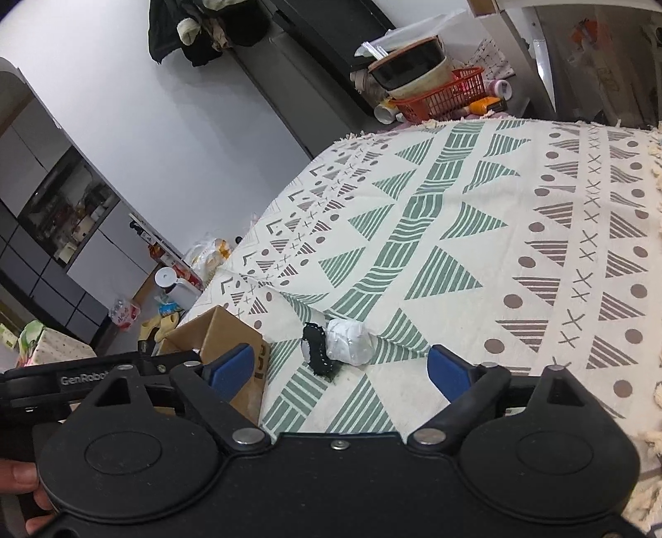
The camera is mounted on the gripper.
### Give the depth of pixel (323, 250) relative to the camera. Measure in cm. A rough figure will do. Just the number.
47

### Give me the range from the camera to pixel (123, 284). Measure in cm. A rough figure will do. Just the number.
215

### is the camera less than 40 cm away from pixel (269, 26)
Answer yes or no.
no

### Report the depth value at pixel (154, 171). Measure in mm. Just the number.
1205

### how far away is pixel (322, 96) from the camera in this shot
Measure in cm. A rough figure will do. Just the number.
72

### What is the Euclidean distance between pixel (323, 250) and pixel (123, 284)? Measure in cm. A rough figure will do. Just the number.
247

